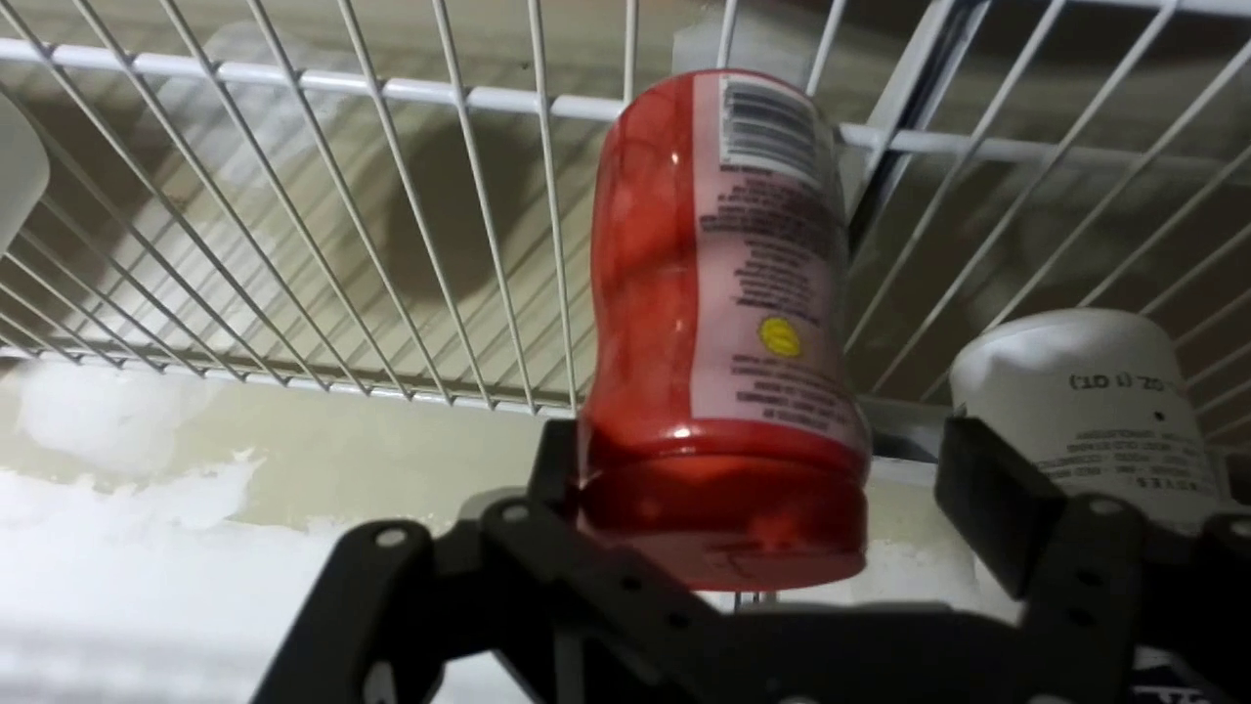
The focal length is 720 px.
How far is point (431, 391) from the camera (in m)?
0.423
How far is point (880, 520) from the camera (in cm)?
41.7
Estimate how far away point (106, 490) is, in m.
0.421
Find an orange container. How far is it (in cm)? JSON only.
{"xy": [723, 433], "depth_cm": 13.5}
